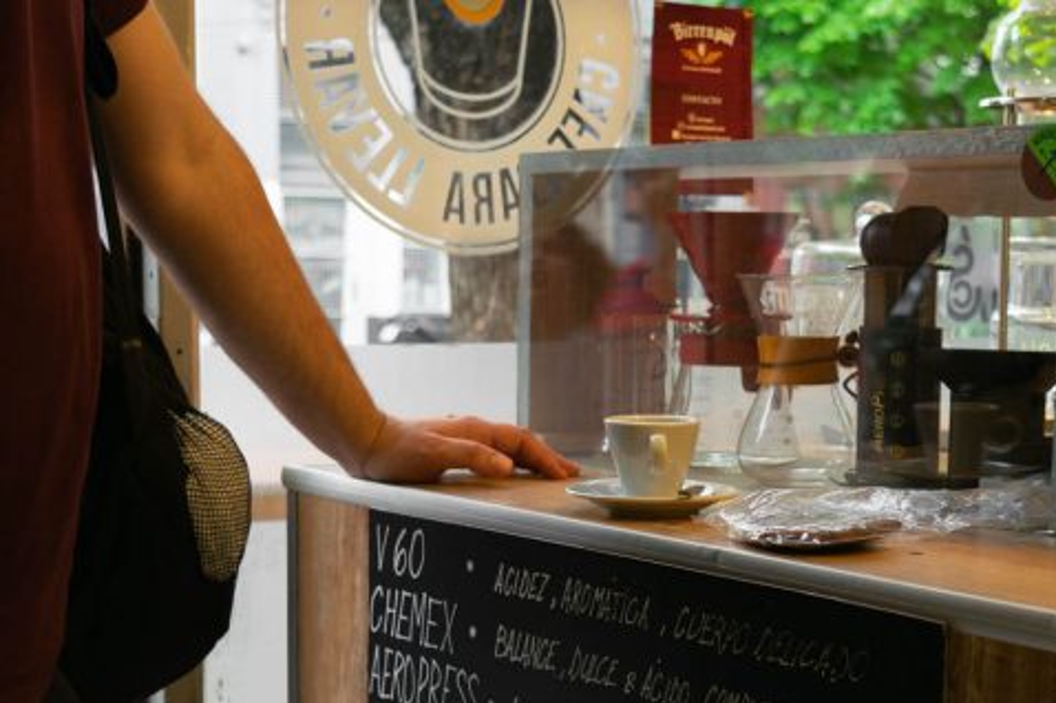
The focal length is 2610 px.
Input: I'd like the real length of the white saucer at <646, 505>, please. Tell me briefly.
Output: Roughly 0.12 metres at its longest.
Input: the white espresso cup at <652, 454>, width
Answer in a sentence.
Output: It's about 0.07 metres across.
Input: In this picture, how far from the camera is the white saucer at <646, 505>? Answer in a sentence.
Output: It's about 1.90 metres away.
